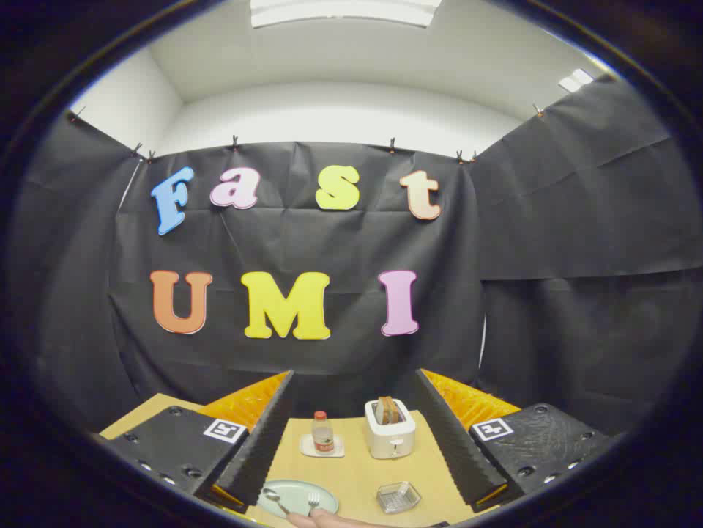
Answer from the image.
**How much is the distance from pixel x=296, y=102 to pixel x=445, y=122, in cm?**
98.7 cm

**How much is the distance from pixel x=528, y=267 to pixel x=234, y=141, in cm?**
156.9 cm

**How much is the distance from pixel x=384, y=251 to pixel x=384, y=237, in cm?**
6.8 cm

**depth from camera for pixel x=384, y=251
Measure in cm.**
98.3 cm

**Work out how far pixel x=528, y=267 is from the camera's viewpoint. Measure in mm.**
716 mm

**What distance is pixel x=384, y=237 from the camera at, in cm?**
98.9 cm

